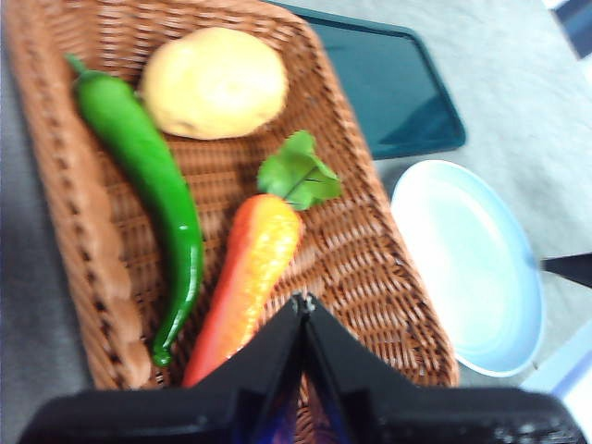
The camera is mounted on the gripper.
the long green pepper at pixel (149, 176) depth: 8.8 inches
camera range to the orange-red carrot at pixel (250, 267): 9.1 inches
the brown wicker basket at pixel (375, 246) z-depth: 11.1 inches
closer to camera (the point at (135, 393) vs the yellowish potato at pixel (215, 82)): the point at (135, 393)
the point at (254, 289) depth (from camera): 9.0 inches
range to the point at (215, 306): 8.8 inches
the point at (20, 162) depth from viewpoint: 9.2 inches
